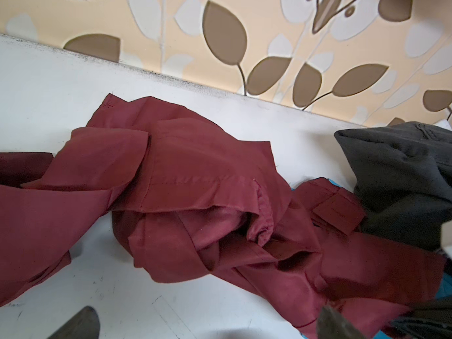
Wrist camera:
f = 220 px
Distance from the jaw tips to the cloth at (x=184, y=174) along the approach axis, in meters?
0.118
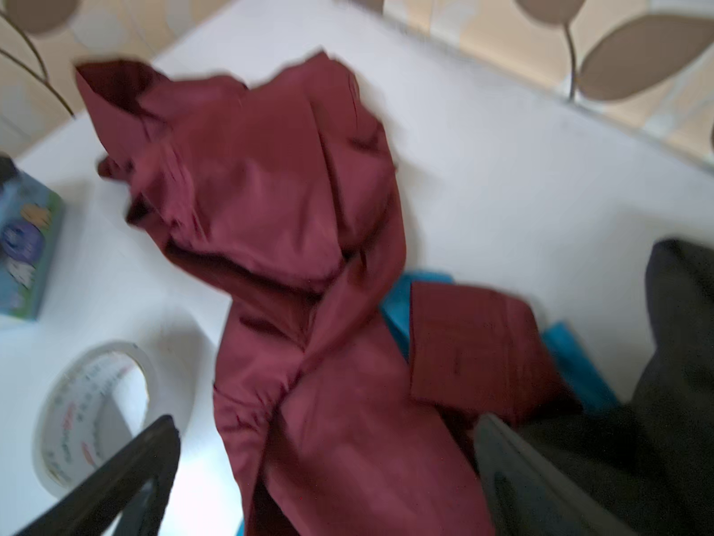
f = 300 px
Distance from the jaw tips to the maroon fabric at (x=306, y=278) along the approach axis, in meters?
0.143
